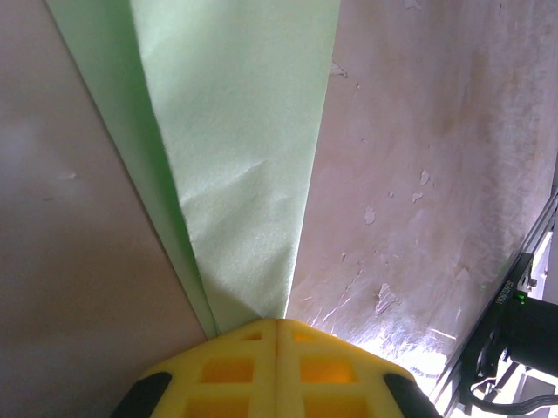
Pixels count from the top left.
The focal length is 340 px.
Report the depth value at the paper at pixel (235, 175). No need to be exact. Answer: 8 cm
what is distance of pixel (140, 165) to the camera
No need to be exact. Answer: 6 cm
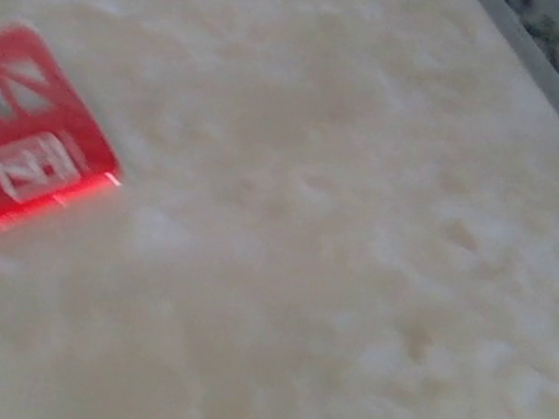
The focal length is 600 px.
Report the depth value at pixel (505, 286). No need to be exact. Answer: 22 cm
what is distance of pixel (449, 61) to the camera
No need to be exact. Answer: 28 cm
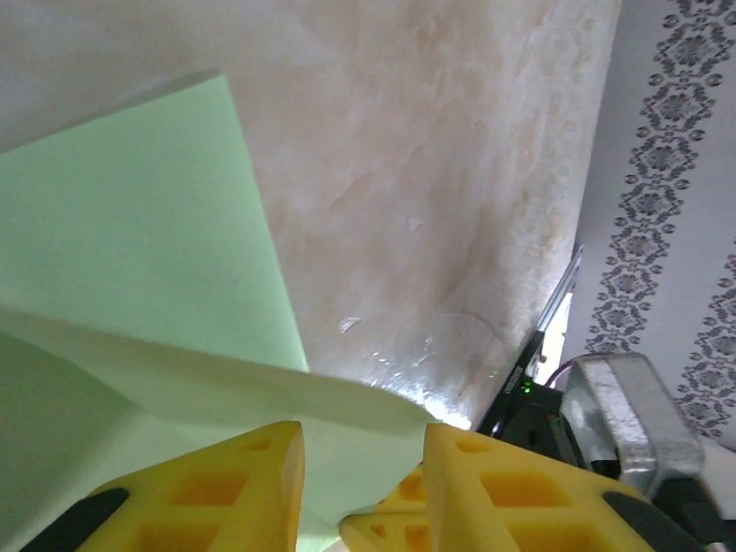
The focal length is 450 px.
Report the depth value at pixel (308, 92). No need to be exact. Answer: 12 cm
what is distance of pixel (307, 311) to the camera
No need to be exact. Answer: 14 cm
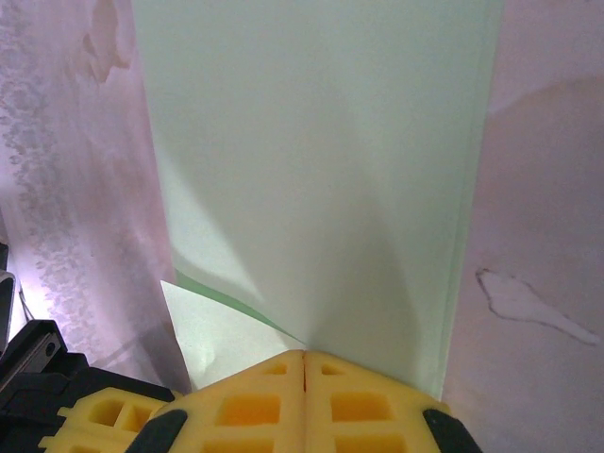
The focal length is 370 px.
Report the depth value at the paper at pixel (321, 170). No need to be exact. Answer: 8 cm
what is distance of pixel (225, 189) to the camera
No need to be exact. Answer: 10 cm
